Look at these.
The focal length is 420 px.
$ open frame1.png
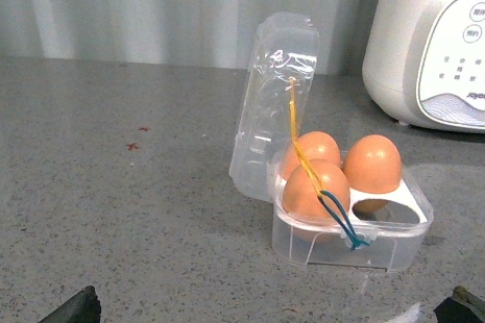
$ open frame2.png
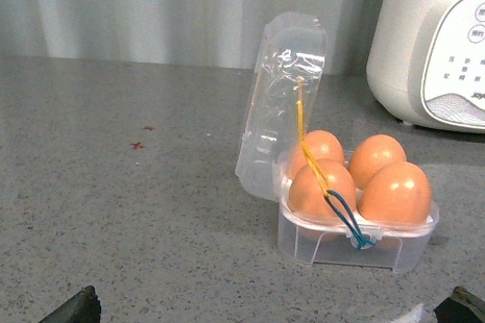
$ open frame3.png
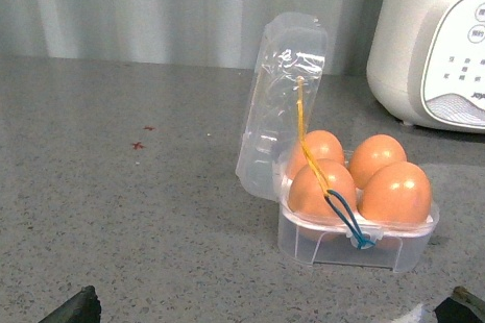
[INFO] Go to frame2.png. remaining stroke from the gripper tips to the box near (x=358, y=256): 5.4 inches
